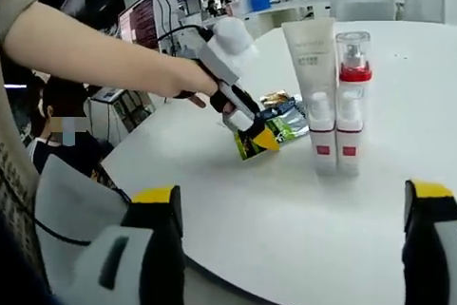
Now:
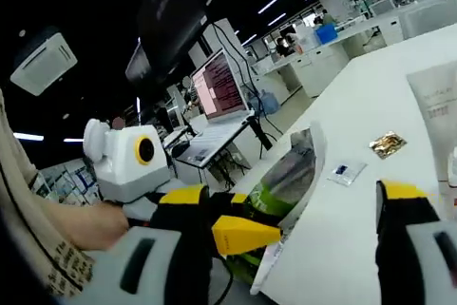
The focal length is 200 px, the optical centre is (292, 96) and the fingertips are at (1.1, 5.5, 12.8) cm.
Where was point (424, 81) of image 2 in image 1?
[297, 30]
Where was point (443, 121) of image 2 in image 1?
[311, 70]
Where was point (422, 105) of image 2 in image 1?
[293, 52]
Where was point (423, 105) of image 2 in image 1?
[294, 52]
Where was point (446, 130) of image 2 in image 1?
[313, 79]
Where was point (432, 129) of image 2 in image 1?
[300, 76]
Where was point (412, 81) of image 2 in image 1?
[287, 28]
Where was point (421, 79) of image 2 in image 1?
[295, 28]
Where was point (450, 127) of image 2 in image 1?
[318, 77]
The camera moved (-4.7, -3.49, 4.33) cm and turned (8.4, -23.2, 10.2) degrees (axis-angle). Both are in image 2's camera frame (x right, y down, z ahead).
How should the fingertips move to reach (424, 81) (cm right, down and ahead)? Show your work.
Same point in image 1: (297, 30)
Lens distortion: too large to triangulate
Depth ≈ 16.2 cm
Right of the camera ≈ 12.7 cm
Down from the camera ≈ -1.5 cm
Offset = (right, down, depth) − fingertips = (12.7, -1.5, 16.2) − (1.1, 5.5, 12.8) = (11.6, -7.0, 3.4) cm
Between the fingers? no
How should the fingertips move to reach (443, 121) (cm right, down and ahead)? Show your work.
Same point in image 1: (311, 70)
Lens distortion: too large to triangulate
Depth ≈ 16.1 cm
Right of the camera ≈ 15.5 cm
Down from the camera ≈ 2.5 cm
Offset = (right, down, depth) − fingertips = (15.5, 2.5, 16.1) − (1.1, 5.5, 12.8) = (14.4, -3.0, 3.3) cm
Between the fingers? no
